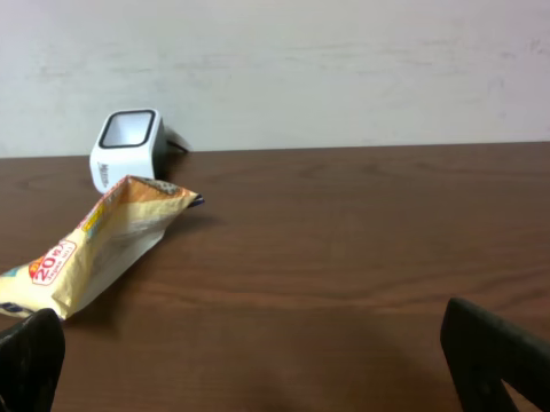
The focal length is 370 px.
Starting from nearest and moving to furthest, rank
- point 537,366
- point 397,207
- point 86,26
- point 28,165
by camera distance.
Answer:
point 537,366 < point 397,207 < point 86,26 < point 28,165

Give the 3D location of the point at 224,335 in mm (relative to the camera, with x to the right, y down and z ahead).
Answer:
(-42, 105, 298)

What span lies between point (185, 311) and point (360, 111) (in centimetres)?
41.3

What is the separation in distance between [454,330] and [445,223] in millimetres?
354

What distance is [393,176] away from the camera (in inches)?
20.22

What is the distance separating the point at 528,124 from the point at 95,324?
64.5 cm

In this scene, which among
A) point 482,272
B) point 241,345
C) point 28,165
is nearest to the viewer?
point 241,345

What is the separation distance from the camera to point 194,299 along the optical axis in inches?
13.13

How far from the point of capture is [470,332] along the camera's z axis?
3.41 inches

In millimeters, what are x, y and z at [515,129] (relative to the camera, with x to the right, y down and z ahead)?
(364, -116, 592)

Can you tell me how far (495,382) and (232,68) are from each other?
1.789 ft

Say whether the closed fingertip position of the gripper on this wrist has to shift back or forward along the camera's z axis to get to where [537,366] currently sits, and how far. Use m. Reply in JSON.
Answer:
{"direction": "back", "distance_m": 0.026}

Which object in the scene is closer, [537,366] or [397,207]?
[537,366]

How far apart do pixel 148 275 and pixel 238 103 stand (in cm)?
32.8

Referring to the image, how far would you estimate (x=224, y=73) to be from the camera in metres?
0.561

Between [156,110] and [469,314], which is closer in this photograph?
[469,314]

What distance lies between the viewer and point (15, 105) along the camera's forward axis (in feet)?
1.965

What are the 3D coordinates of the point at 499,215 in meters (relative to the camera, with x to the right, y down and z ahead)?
(0.245, 0.011, 0.426)

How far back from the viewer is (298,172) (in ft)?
1.776

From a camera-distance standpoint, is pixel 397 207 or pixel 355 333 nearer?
pixel 355 333

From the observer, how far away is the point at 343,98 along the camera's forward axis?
0.575m

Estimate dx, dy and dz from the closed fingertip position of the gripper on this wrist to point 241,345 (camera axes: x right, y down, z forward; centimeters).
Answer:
(-1.9, 7.5, 19.5)

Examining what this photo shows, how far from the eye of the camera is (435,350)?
0.922ft

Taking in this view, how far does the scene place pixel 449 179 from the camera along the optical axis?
0.503 meters

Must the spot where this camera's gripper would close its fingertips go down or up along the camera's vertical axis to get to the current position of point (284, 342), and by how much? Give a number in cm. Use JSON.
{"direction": "down", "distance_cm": 7.2}

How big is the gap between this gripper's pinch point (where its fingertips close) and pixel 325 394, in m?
0.190

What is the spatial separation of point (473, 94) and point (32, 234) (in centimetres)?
63.5
